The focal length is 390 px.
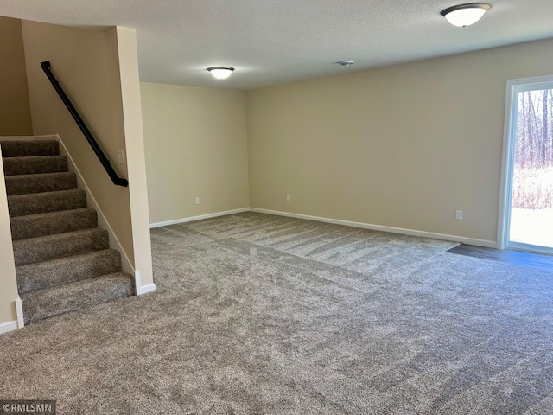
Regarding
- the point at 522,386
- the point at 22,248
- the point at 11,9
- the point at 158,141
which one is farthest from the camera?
the point at 158,141

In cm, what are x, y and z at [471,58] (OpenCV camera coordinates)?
(236, -180, 472)

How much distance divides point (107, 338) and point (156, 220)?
3945 millimetres

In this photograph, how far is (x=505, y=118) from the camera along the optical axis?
4559 millimetres

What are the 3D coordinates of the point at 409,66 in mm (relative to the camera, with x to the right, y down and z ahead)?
(1796, -1913, 5285)

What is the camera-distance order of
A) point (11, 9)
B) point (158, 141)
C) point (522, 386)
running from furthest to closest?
point (158, 141)
point (11, 9)
point (522, 386)

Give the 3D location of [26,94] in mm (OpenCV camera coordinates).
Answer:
(-3527, -1590, 5504)

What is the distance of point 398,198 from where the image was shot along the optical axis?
18.6 ft

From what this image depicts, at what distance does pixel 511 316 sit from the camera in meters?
3.02

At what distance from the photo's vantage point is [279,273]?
411 centimetres

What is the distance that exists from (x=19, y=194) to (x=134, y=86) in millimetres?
1867

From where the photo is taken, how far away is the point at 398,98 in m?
5.45

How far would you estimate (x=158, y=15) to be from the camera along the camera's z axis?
10.0 feet

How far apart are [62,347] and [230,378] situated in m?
1.27

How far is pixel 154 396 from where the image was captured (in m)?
2.15

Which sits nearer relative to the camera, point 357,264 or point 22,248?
point 22,248

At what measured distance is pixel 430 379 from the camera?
88.3 inches

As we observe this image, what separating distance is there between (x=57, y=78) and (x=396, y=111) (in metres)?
4.34

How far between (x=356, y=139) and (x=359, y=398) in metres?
4.51

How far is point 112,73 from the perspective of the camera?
11.3 ft

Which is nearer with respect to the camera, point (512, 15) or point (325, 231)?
point (512, 15)

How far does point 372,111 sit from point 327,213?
1841 mm
